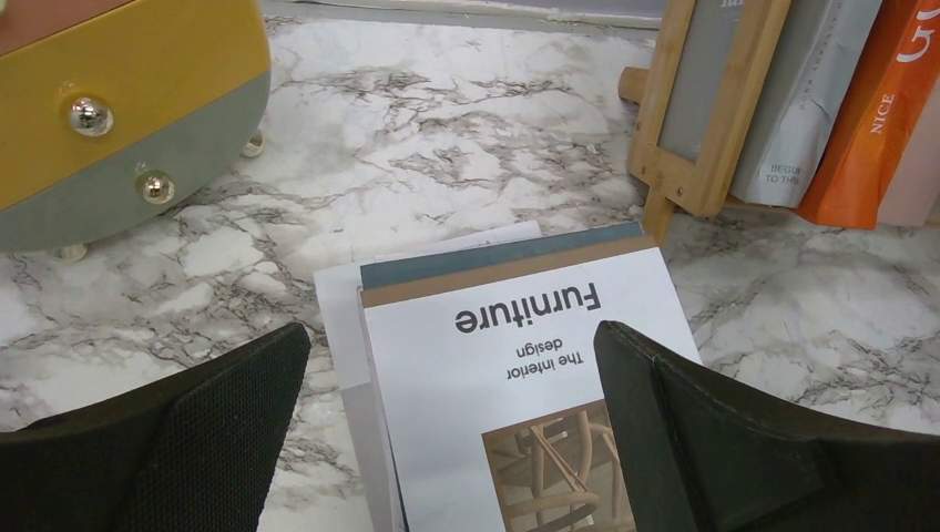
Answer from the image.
How far is the white book at (481, 333) in front of your fingers, counting only the direction they point? (Unit: cm) Return JSON.
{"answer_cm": 4.1}
How much more forward travel do the fingers need to be level with the orange book at (899, 63)? (Unit: cm) Return JSON.
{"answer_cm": 16.9}
What's the left-right separation from the fingertips to the white book at (481, 333)? (Unit: cm) Return JSON. Use signs: + is right.
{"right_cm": 1.1}
how far left or right do the fingers have to go to be in line with the orange book at (899, 63)
(Unit: cm) Return JSON. Count right as positive.
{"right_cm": 23.9}
